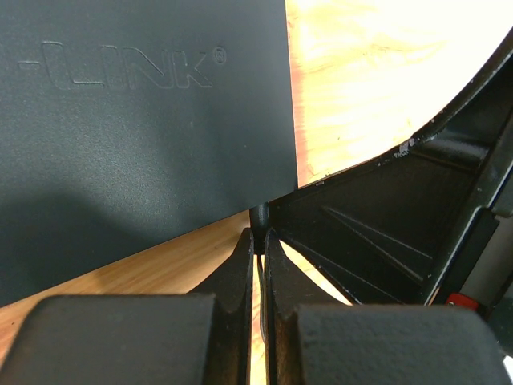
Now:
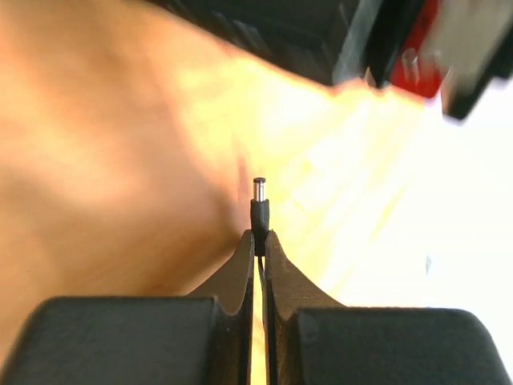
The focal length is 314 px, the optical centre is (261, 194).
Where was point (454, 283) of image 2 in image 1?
hidden
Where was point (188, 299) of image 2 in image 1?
on the gripper
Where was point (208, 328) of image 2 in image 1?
on the gripper
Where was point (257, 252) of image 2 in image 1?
on the gripper
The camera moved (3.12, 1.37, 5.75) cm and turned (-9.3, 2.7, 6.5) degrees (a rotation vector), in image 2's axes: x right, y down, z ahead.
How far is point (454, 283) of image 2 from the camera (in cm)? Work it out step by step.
In image 1: hidden, so can't triangulate
Depth ~ 55.3 cm
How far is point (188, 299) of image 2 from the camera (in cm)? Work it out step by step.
In image 1: it moves with the camera, so can't triangulate
Depth ~ 3.4 cm
